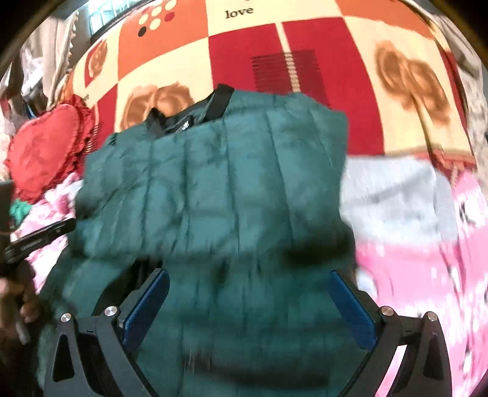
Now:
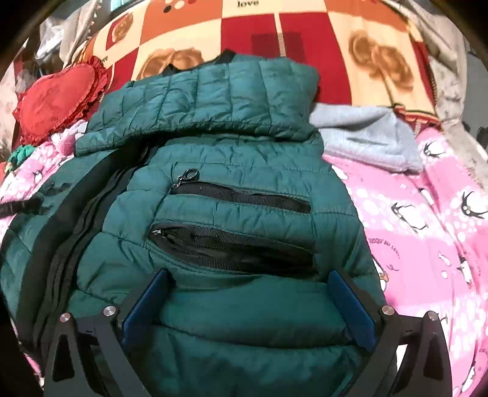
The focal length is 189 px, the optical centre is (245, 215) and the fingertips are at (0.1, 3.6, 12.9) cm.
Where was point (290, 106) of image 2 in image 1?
[318, 211]
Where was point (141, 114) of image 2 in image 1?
[124, 229]
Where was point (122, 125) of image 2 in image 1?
[106, 235]
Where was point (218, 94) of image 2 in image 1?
[216, 192]
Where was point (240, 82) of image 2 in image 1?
[245, 164]
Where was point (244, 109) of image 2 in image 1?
[255, 228]
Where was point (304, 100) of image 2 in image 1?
[335, 189]
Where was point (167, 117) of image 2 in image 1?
[155, 241]
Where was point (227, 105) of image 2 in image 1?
[231, 217]
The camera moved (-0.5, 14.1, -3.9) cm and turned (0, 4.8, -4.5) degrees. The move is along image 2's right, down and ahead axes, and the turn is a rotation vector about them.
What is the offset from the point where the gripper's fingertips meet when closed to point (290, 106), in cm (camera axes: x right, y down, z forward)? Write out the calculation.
Same point in image 1: (318, 211)
Lens distortion: too large to triangulate
Depth ≈ 21.5 cm
Right of the camera ≈ 6.0 cm
Down from the camera ≈ -14.6 cm
Offset = (right, down, depth) − fingertips = (6.0, -14.6, 21.5) − (0.1, 3.6, 12.9) = (5.9, -18.2, 8.6) cm
Between the fingers? no
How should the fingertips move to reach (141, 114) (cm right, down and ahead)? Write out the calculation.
Same point in image 1: (124, 229)
Lens distortion: too large to triangulate
Depth ≈ 20.9 cm
Right of the camera ≈ -14.6 cm
Down from the camera ≈ -14.3 cm
Offset = (right, down, depth) − fingertips = (-14.6, -14.3, 20.9) − (0.1, 3.6, 12.9) = (-14.7, -17.9, 8.0) cm
Between the fingers? no
